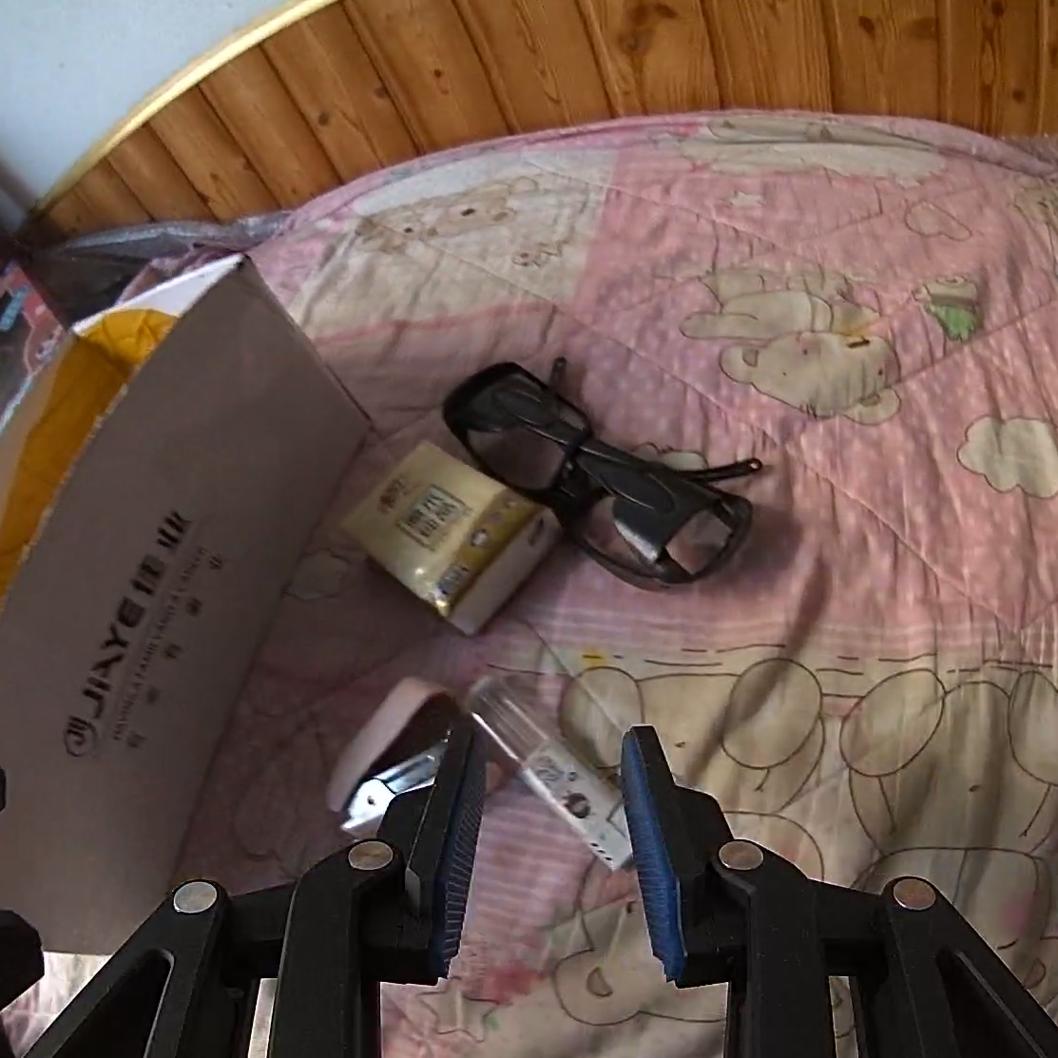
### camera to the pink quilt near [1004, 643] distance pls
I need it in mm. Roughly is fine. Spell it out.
One hundred fifty-seven millimetres.

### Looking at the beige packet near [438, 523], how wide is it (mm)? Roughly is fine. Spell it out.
Fifty-two millimetres.

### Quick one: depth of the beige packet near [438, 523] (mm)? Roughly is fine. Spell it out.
Two hundred fifteen millimetres.

